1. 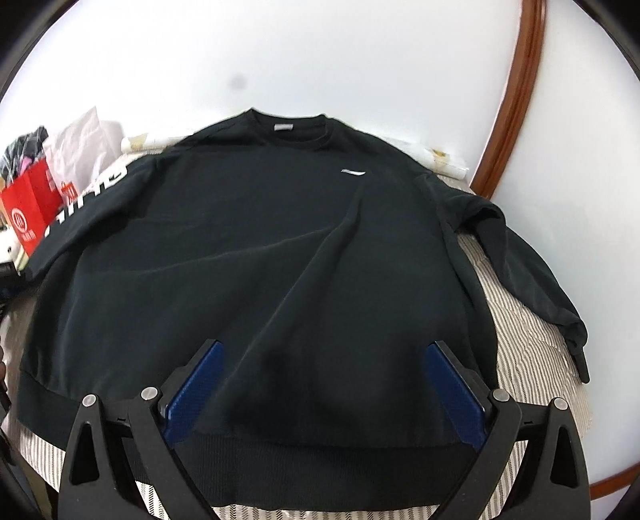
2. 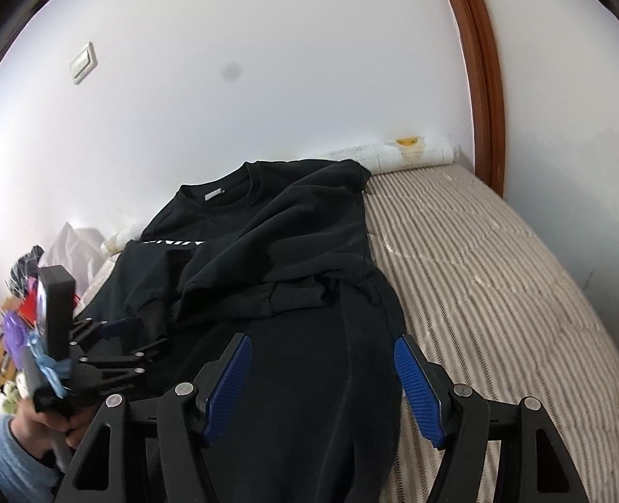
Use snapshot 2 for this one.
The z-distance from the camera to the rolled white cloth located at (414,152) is 414 mm.
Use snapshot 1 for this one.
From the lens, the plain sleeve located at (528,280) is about 288 mm away.
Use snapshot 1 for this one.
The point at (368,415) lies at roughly 148 mm from the camera.
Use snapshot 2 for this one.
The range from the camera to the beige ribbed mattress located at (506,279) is 196 mm.
